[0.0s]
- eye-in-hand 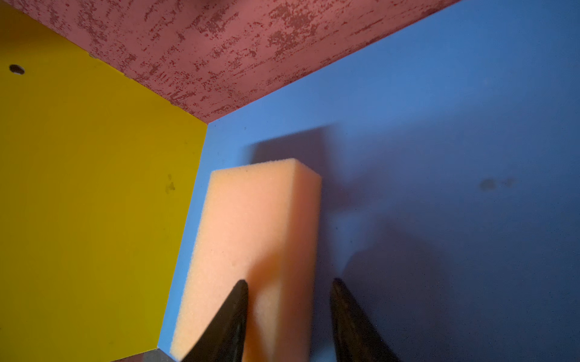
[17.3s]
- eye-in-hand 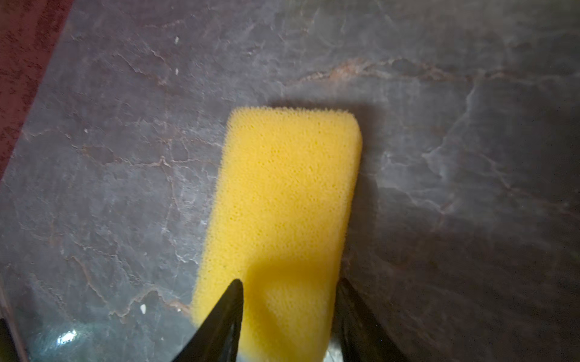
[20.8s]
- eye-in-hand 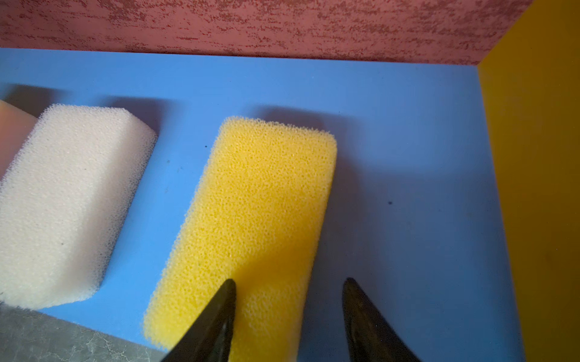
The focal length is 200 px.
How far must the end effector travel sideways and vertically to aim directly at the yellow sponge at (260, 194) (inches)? Left: 0.5 inches, then up: 1.3 inches
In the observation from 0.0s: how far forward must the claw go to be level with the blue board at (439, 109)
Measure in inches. Approx. 1.4 inches
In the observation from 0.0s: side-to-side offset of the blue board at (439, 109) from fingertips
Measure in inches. Right: 2.9 inches
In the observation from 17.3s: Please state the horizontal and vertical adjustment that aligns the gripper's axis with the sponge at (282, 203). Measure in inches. Left: 0.0 inches, then up: 1.3 inches
